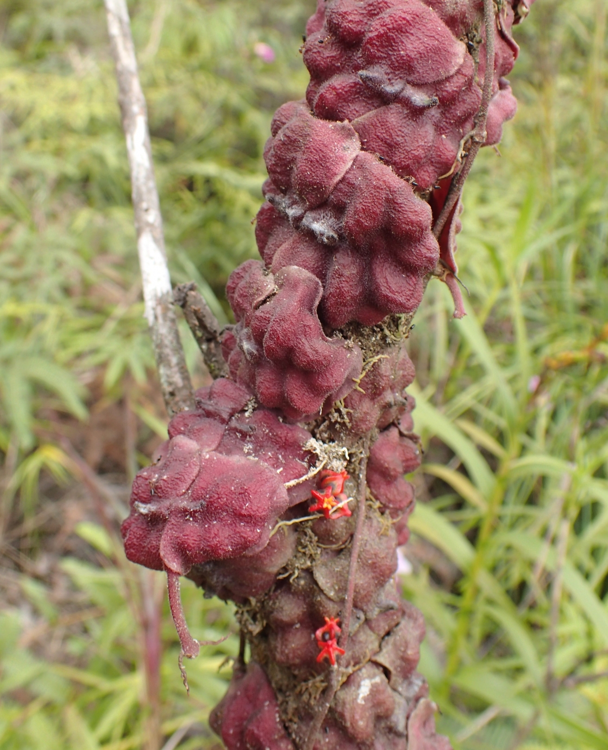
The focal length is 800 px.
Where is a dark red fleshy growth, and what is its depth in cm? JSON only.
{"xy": [346, 227], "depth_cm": 14.2}
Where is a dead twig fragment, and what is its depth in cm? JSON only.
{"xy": [202, 327], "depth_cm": 18.0}
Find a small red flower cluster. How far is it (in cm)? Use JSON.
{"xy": [331, 495], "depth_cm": 15.1}
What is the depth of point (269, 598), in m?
0.160
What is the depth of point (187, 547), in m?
0.138
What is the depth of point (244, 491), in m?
0.140
